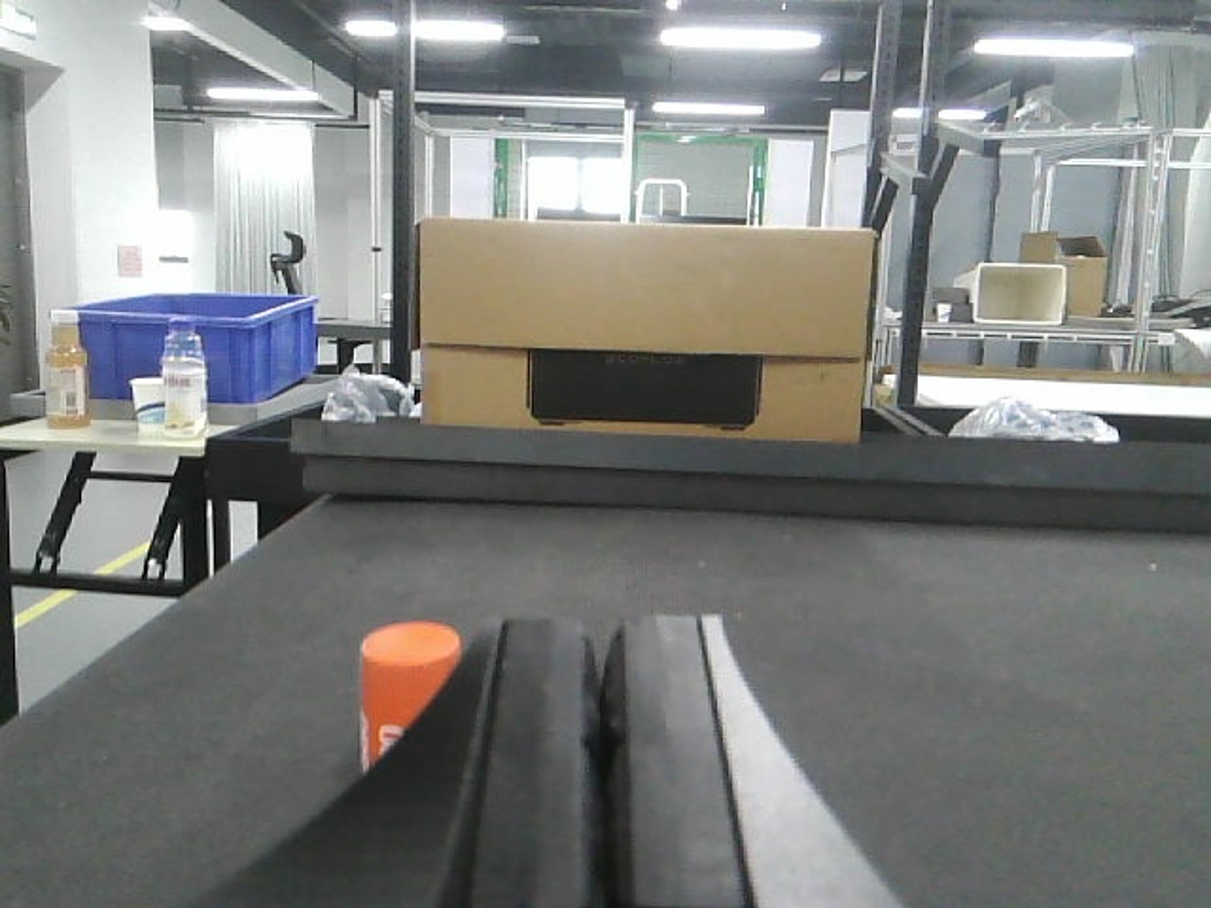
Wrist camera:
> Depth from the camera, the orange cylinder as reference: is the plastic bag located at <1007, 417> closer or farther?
farther
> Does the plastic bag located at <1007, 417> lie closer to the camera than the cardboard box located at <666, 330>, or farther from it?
farther
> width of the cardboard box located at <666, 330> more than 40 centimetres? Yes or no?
no
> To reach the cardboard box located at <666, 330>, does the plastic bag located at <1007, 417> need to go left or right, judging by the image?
left
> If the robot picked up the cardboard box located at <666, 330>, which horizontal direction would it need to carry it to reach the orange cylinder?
left
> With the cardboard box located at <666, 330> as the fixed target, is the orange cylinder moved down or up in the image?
up
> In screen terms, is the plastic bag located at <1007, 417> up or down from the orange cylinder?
up
